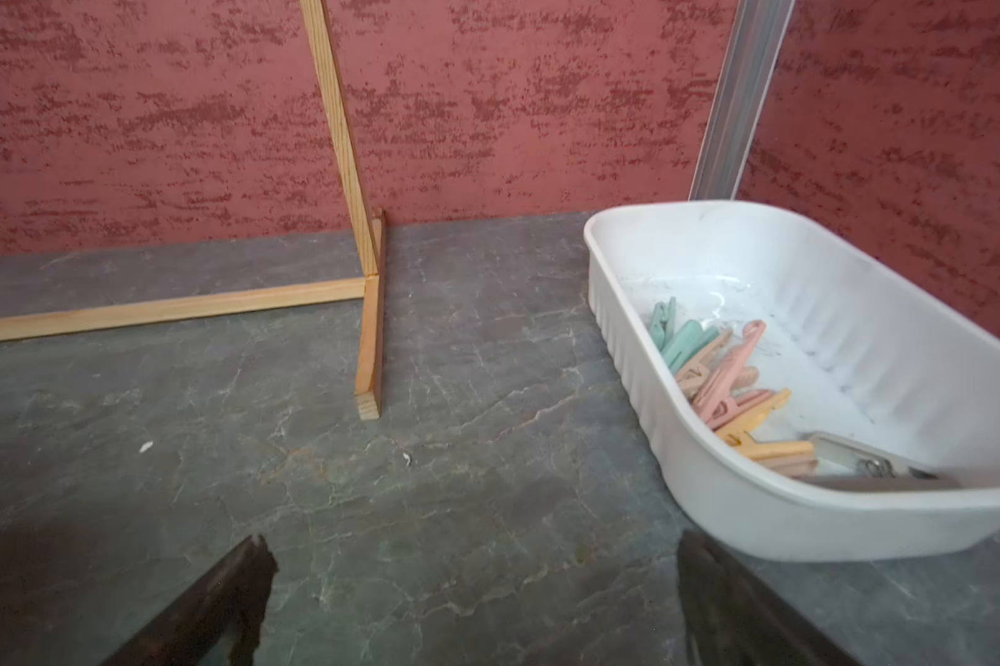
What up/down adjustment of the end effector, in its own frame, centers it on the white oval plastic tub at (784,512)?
down: 4.5 centimeters
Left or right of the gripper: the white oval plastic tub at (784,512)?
right
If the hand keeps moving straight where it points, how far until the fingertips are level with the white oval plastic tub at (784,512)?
5.2 centimeters
